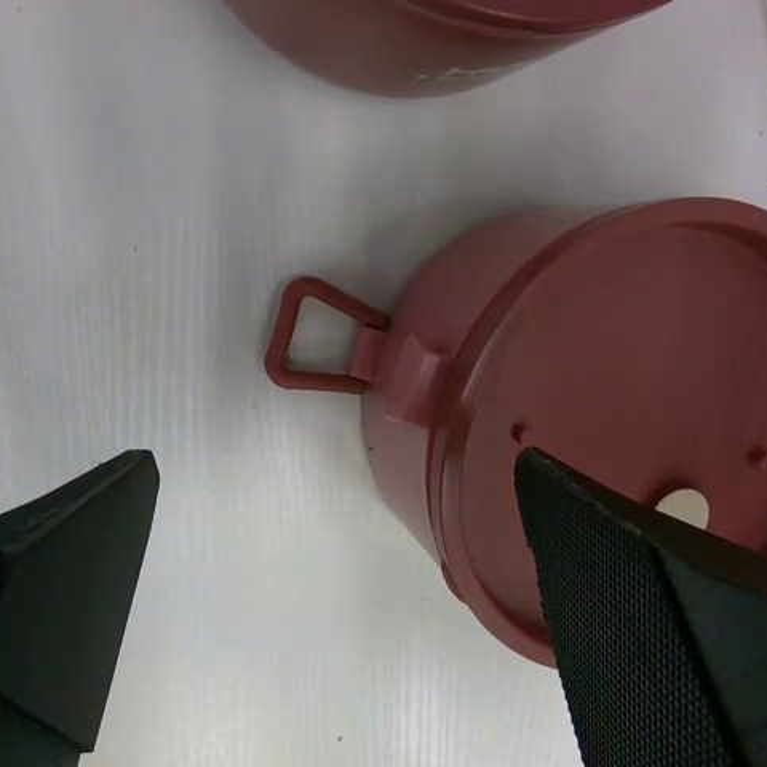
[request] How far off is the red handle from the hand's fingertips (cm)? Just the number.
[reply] 8.3
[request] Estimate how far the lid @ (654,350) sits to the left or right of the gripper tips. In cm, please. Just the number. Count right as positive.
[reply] 9.5
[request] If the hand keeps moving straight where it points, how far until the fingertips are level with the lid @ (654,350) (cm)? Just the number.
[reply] 4.4
